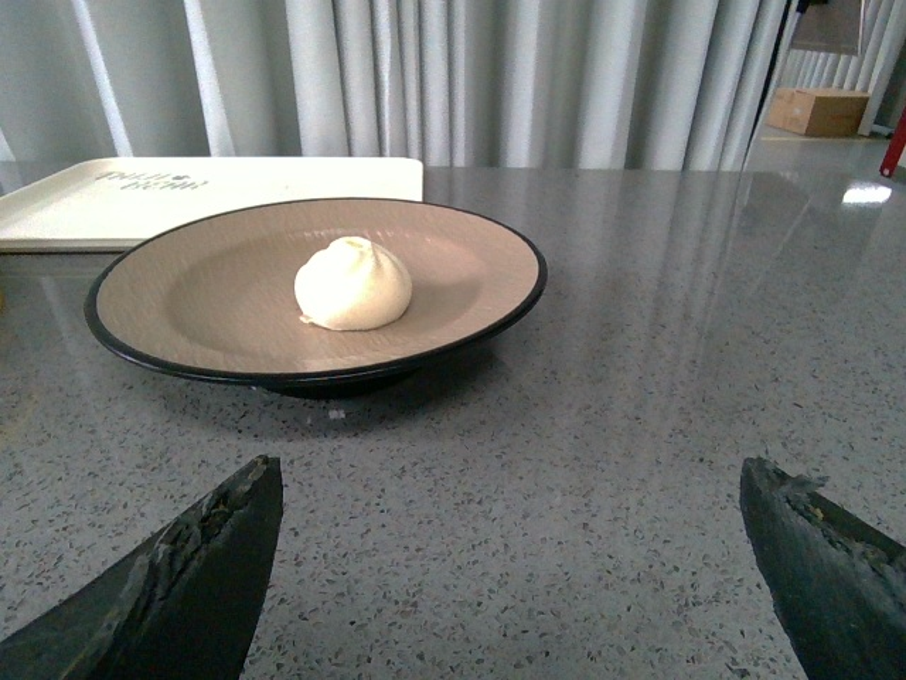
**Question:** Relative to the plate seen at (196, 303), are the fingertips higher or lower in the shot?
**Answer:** lower

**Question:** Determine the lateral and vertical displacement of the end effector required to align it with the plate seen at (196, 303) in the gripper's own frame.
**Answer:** left: 141 millimeters, then down: 55 millimeters

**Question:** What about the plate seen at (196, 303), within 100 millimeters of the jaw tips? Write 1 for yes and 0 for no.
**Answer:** 0

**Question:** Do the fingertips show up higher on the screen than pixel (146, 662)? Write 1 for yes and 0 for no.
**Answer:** 1

